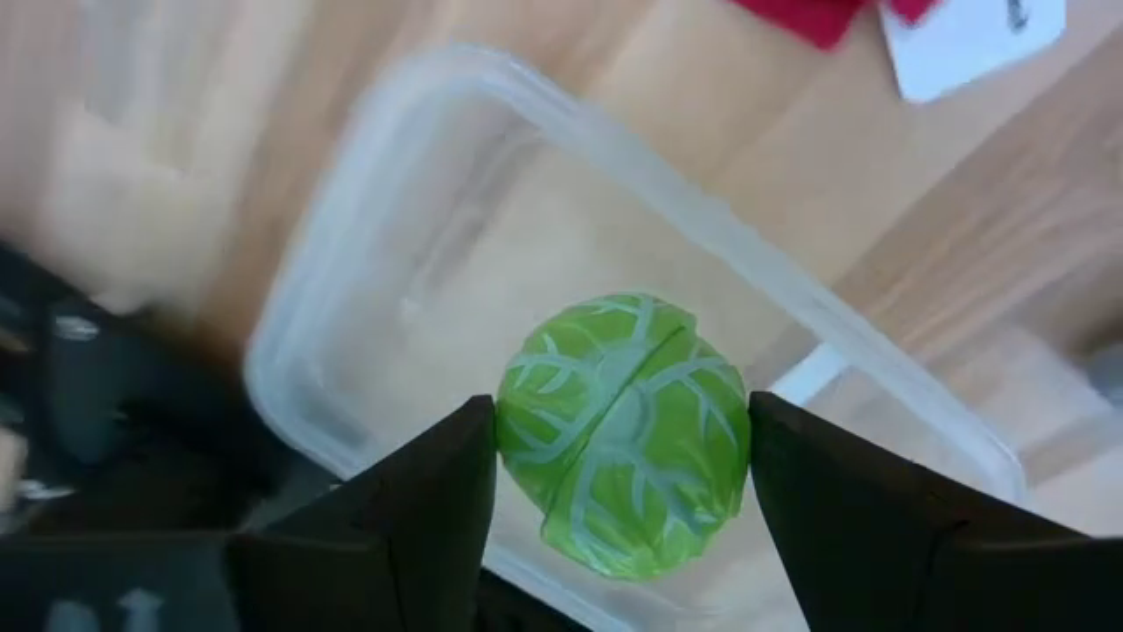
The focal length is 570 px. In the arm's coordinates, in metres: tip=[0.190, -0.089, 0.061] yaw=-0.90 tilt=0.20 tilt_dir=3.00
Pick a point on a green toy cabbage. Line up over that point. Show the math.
Green toy cabbage: pixel (625, 460)
Spot straight below the gripper: (619, 420)
Offset right in the image ≈ 0.002 m
Offset up in the image ≈ 0.005 m, ignoring height (the point only appears below the landing spot because of the viewpoint)
Image right, in the arm's axes = (cos(yaw), sin(yaw)) = (cos(-0.90), sin(-0.90)) = (0.622, -0.783)
Image up, in the arm's axes = (-sin(yaw), cos(yaw)) = (0.783, 0.622)
Move = offset right × image right + offset up × image up = 0.002 × (0.622, -0.783) + 0.005 × (0.783, 0.622) = (0.005, 0.002) m
Goal = tip + move = (0.190, -0.089) + (0.005, 0.002) = (0.195, -0.087) m
Distance to move = √(0.005² + 0.002²) = 0.005 m
Already lined up (within 0.02 m)? 0.005 < 0.02, so yes
